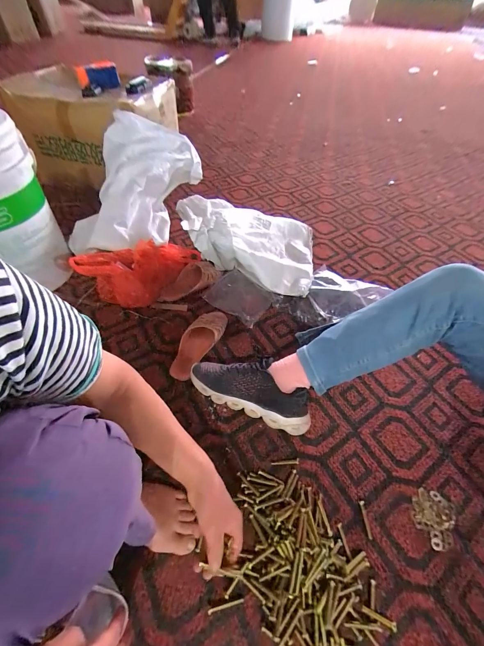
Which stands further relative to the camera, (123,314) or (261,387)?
(123,314)

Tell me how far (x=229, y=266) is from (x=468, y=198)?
4.045 ft

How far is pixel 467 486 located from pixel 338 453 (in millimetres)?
244

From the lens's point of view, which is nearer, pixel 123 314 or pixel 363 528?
pixel 363 528

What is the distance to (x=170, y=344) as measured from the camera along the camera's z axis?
2.295 feet

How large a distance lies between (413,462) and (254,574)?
35.5cm

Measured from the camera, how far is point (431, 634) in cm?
39.0

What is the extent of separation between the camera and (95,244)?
738 mm

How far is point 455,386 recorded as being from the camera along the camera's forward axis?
24.95 inches

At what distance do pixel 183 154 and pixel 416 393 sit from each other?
3.224 feet

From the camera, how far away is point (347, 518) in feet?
1.54

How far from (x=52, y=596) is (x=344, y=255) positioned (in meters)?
0.97

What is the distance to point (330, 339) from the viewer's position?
527 millimetres

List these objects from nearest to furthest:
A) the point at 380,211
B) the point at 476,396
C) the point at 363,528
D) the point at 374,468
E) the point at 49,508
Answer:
1. the point at 49,508
2. the point at 363,528
3. the point at 374,468
4. the point at 476,396
5. the point at 380,211

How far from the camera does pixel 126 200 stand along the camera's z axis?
30.19 inches

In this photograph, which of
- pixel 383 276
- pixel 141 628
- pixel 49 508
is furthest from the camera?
pixel 383 276

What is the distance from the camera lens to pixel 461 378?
0.65m

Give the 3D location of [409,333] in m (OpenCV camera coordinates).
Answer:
(0.305, 0.018, 0.488)

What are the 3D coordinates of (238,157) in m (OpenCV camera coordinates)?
(-0.016, -0.885, 1.436)

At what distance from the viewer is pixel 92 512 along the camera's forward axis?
177 millimetres

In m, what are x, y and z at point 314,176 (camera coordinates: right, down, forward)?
(0.341, -0.688, 1.263)

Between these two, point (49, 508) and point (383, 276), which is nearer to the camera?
point (49, 508)

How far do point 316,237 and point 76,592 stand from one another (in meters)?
1.01
